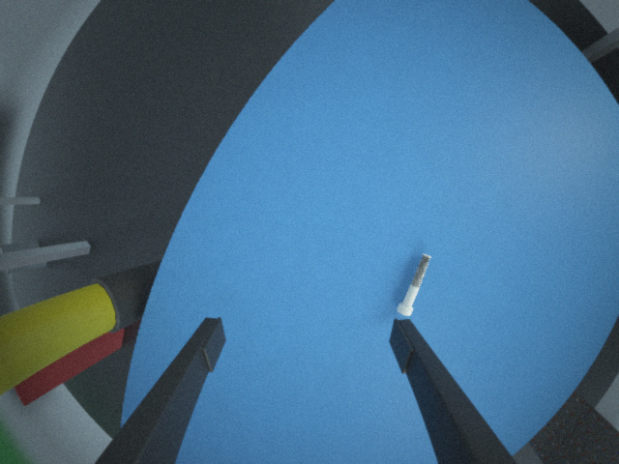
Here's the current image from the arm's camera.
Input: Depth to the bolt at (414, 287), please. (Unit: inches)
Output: 8.4 in
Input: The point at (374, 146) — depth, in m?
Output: 0.220 m
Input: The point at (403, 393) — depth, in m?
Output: 0.235 m
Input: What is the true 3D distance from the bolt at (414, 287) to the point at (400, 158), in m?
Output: 0.126 m
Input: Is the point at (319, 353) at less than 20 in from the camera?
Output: Yes
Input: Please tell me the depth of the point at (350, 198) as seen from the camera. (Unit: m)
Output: 0.227 m
